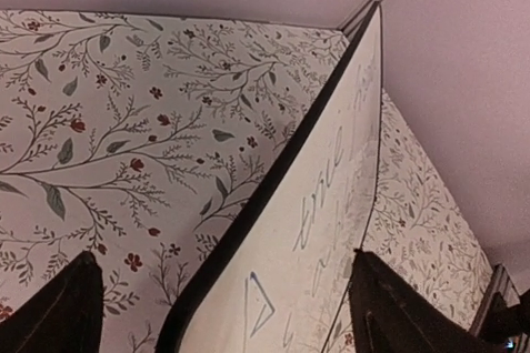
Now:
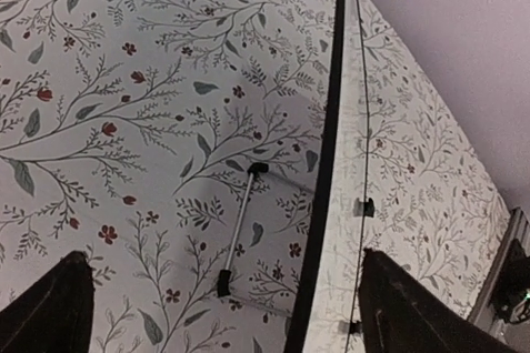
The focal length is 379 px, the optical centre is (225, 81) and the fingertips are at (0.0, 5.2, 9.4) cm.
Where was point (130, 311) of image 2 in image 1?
[151, 335]
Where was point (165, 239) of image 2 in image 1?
[185, 270]
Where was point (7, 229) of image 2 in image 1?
[36, 248]
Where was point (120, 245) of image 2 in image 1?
[144, 273]
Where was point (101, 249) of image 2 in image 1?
[127, 275]
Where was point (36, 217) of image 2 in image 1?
[65, 239]
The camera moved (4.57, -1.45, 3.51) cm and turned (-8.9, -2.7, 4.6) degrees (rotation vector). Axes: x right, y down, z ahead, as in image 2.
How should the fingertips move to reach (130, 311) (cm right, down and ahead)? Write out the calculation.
Same point in image 1: (151, 335)
Lens distortion: too large to triangulate
Depth ≈ 27.3 cm
Right of the camera ≈ -8.0 cm
Down from the camera ≈ 19.4 cm
From the fingertips = (right, down, depth) − fingertips = (-8.0, 19.4, 27.3) − (0.0, 5.2, 9.4) = (-8.0, 14.2, 17.9) cm
Between the fingers? no
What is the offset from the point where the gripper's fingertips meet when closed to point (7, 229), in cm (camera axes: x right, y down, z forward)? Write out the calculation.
Same point in image 1: (36, 248)
Lens distortion: too large to triangulate
Depth ≈ 26.4 cm
Right of the camera ≈ -18.2 cm
Down from the camera ≈ 12.3 cm
From the fingertips = (right, down, depth) − fingertips = (-18.2, 12.3, 26.4) − (0.0, 5.2, 9.4) = (-18.2, 7.1, 17.0) cm
Between the fingers? no
